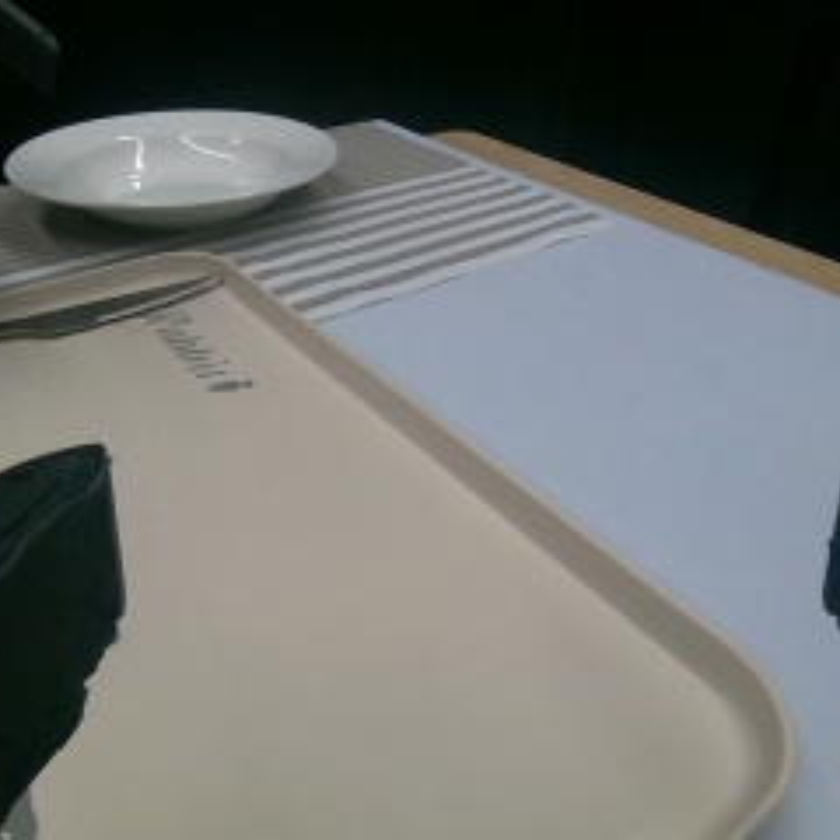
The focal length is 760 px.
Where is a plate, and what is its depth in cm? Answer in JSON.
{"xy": [173, 169], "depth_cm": 54.8}
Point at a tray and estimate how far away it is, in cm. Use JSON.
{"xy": [397, 666], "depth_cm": 21.9}
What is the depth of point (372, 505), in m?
0.274
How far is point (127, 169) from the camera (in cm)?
54.1
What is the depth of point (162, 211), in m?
0.445
